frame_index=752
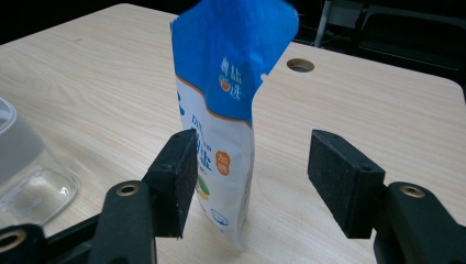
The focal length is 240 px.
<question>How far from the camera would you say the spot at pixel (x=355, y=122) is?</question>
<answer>32.2 cm</answer>
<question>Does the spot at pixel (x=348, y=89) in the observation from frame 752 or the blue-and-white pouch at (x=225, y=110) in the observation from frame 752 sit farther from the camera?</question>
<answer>the spot at pixel (x=348, y=89) in the observation from frame 752</answer>
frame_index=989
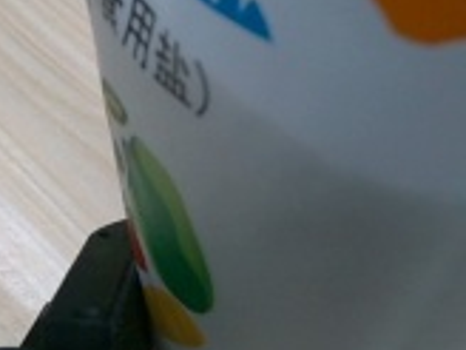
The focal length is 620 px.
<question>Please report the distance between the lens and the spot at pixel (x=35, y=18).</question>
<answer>28.2 cm</answer>
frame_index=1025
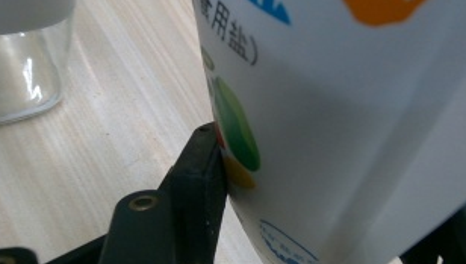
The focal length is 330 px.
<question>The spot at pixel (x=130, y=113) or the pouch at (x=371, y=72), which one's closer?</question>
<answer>the pouch at (x=371, y=72)</answer>
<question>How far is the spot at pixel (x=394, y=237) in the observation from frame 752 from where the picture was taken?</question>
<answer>6.3 cm</answer>
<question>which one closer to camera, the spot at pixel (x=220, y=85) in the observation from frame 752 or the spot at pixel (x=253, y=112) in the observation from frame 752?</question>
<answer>the spot at pixel (x=220, y=85) in the observation from frame 752</answer>
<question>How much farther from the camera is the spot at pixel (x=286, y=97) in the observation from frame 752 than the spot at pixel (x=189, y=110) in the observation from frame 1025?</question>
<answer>13.3 cm</answer>
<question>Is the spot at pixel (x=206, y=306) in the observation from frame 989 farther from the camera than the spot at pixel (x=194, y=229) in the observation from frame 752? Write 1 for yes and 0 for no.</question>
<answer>0</answer>
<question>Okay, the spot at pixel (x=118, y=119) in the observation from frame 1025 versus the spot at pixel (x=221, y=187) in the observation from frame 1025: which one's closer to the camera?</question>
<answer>the spot at pixel (x=221, y=187) in the observation from frame 1025</answer>
